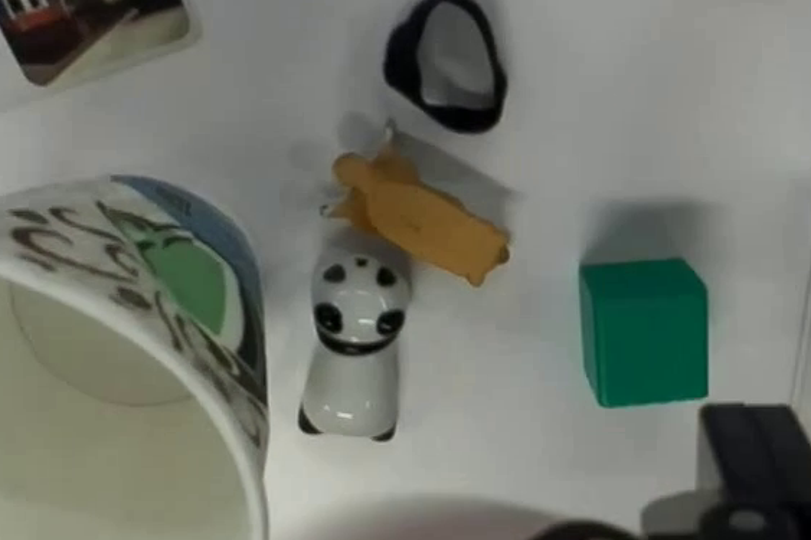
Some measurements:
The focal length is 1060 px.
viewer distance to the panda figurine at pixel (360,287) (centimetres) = 26.6
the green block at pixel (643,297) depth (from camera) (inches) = 10.5
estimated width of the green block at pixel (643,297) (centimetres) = 3.2
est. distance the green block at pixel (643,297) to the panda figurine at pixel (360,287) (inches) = 2.8
